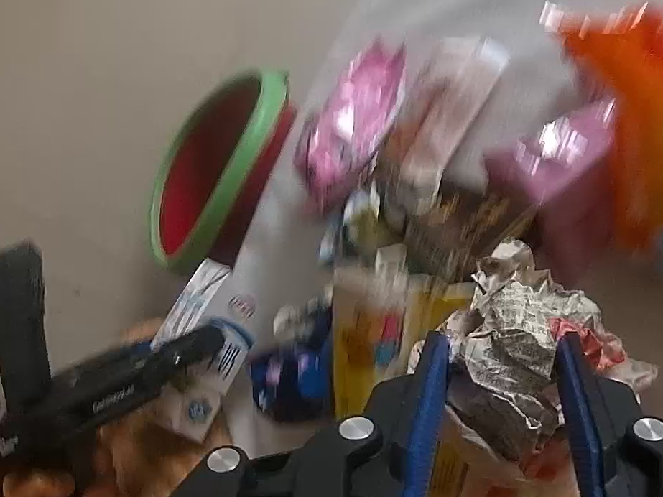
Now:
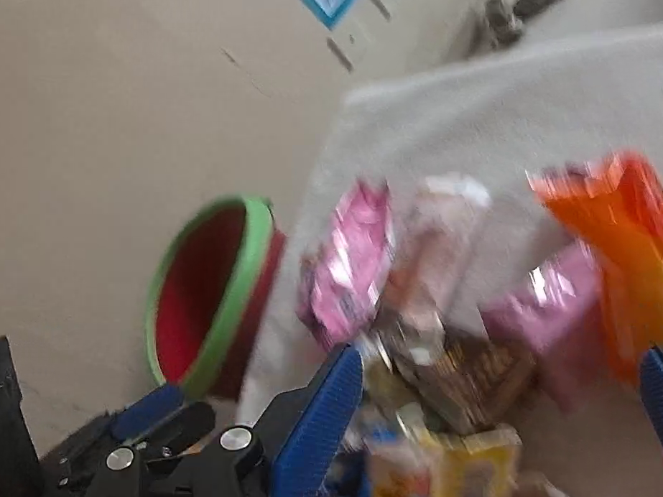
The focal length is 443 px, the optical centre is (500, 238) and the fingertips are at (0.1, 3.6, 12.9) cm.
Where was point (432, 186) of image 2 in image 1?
[450, 46]
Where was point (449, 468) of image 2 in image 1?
[419, 311]
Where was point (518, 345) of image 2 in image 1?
[518, 194]
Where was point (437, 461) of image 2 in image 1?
[407, 301]
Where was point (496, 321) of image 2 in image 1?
[498, 167]
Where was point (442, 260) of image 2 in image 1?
[451, 114]
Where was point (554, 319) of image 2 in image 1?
[561, 174]
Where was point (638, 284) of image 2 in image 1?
[655, 135]
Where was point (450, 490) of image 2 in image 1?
[418, 337]
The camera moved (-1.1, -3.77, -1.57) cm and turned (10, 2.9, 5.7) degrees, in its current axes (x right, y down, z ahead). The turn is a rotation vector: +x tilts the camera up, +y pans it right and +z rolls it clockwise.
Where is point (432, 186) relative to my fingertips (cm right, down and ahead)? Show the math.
Same point in image 1: (450, 46)
Lens distortion: too large to triangulate
Depth by eye ≈ 30.2 cm
Right of the camera = (x - centre x) · depth / focal length = (432 - 500) · 30.2 / 443 = -4.6 cm
Down from the camera = (y - centre y) · depth / focal length = (186 - 238) · 30.2 / 443 = -3.5 cm
Offset = (right, down, depth) - fingertips = (-4.6, -3.5, 30.2) - (0.1, 3.6, 12.9) = (-4.7, -7.1, 17.3) cm
Between the fingers? no
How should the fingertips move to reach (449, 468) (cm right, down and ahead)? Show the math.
Same point in image 1: (419, 311)
Lens distortion: too large to triangulate
Depth by eye ≈ 16.5 cm
Right of the camera ≈ -2.1 cm
Down from the camera ≈ 9.5 cm
Offset = (right, down, depth) - fingertips = (-2.1, 9.5, 16.5) - (0.1, 3.6, 12.9) = (-2.2, 5.9, 3.6) cm
Between the fingers? no
